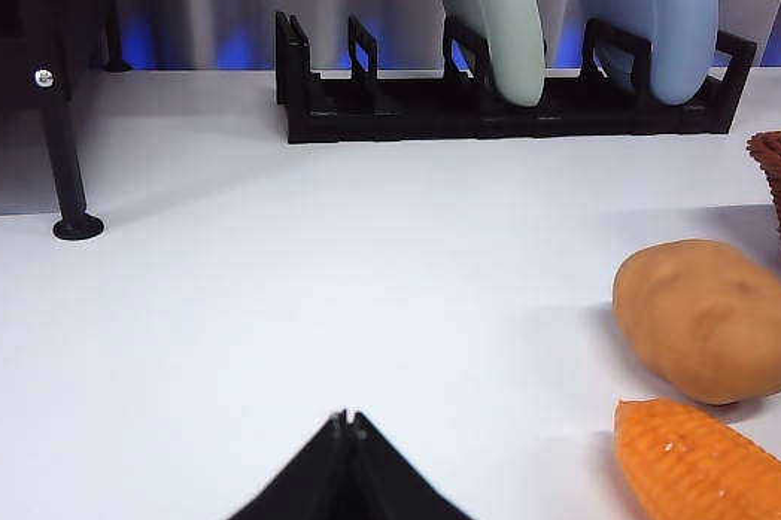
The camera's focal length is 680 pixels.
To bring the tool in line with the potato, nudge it right.
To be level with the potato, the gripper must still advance 12.9 centimetres.
